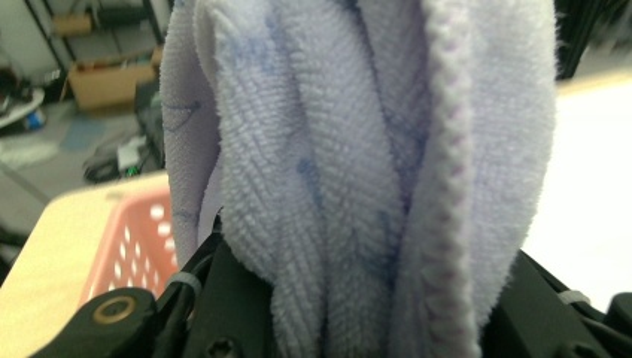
depth to point (242, 26): 6.5 cm.
the towel at (358, 185) depth (from camera): 6.2 cm.
point (592, 21) range from camera: 113.6 cm.
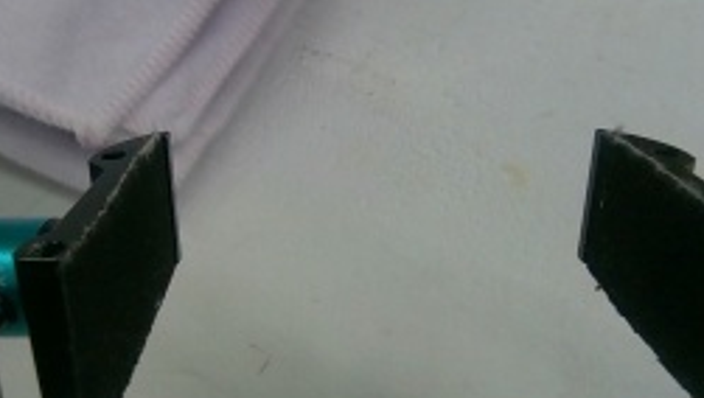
depth to point (539, 40): 24.5 cm.
point (21, 189) depth (from camera): 19.3 cm.
point (438, 51) range from camera: 23.9 cm.
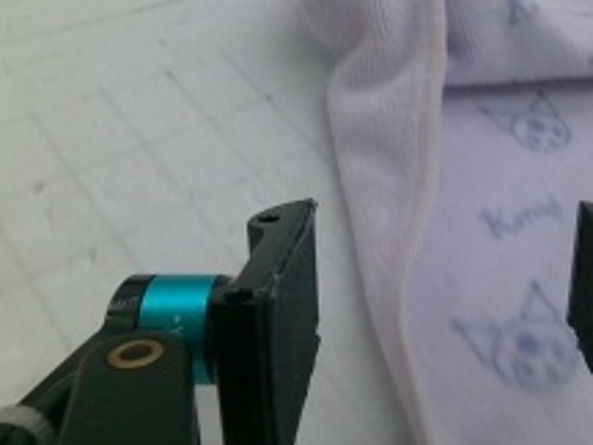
depth to point (177, 146): 16.8 cm.
point (127, 240) depth (from camera): 14.8 cm.
point (522, 70) range from camera: 19.1 cm.
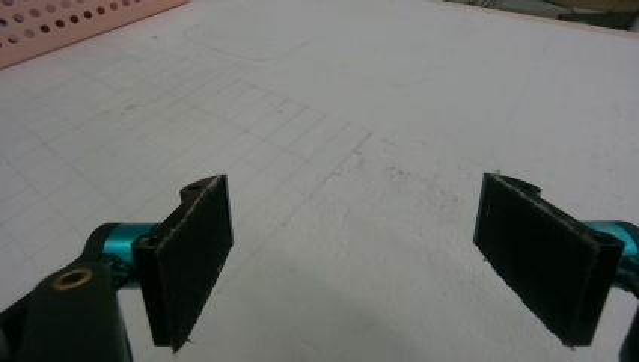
depth to the grid mat at (339, 136): 22.8 cm.
the basket at (76, 23) depth (from camera): 36.0 cm.
point (30, 145) range from camera: 24.1 cm.
